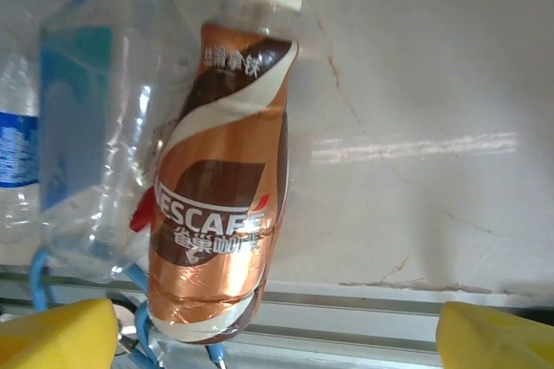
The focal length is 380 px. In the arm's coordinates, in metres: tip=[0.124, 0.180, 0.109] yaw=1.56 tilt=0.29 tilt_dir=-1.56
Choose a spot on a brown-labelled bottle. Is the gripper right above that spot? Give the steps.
Brown-labelled bottle: at (222, 204)
Spot straight below the gripper: (336, 165)
Offset right in the image ≈ -0.035 m
Offset up in the image ≈ 0.004 m
Image right, in the arm's axes = (cos(yaw), sin(yaw)) = (cos(1.56), sin(1.56)) = (0.011, 1.000)
Image up, in the arm's axes = (-sin(yaw), cos(yaw)) = (-1.000, 0.011)
Move = offset right × image right + offset up × image up = -0.035 × (0.011, 1.000) + 0.004 × (-1.000, 0.011) = (-0.004, -0.035) m
Target = tip + move = (0.124, 0.180) + (-0.004, -0.035) = (0.120, 0.145) m
Length of the move = √((-0.004)² + (-0.035)²) = 0.035 m
Lined up (within 0.02 m)? 0.035 ≥ 0.02, so no
